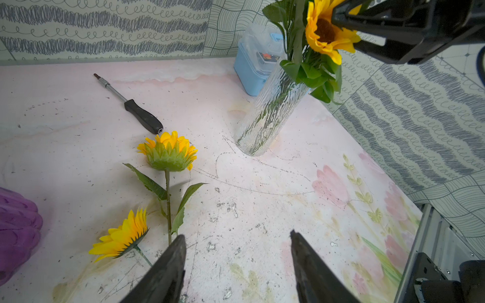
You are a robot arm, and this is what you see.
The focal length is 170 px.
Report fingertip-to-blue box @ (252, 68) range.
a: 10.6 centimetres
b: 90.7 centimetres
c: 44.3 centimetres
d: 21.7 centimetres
c
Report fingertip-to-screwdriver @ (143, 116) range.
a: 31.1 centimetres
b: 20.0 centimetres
a
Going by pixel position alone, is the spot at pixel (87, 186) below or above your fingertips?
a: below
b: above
b
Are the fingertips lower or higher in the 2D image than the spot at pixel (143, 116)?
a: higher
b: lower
b
